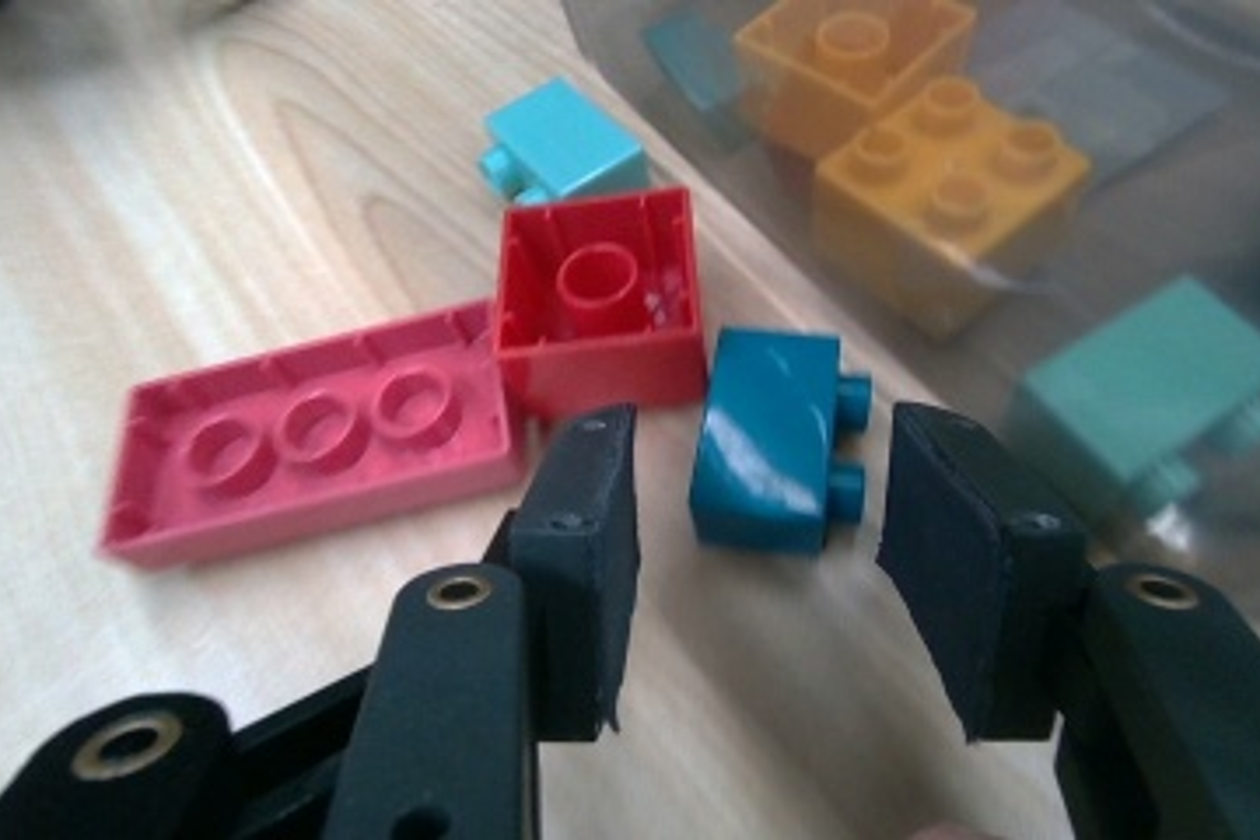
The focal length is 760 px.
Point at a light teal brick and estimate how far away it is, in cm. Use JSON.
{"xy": [565, 145], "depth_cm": 14.7}
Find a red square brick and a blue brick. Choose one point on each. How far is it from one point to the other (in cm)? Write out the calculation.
Red square brick: pixel (596, 316), depth ≈ 11.9 cm
Blue brick: pixel (768, 435), depth ≈ 11.0 cm
Gap across the image ≈ 3.2 cm
Depth gap = 11.9 − 11.0 = 0.9 cm
Distance = √(gap across the image² + depth gap²) = √(3.2² + 0.9²) = 3.3 cm
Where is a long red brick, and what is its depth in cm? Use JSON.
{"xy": [313, 449], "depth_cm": 12.4}
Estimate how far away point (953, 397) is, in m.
0.12
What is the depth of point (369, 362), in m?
0.13
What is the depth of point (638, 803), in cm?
10.1
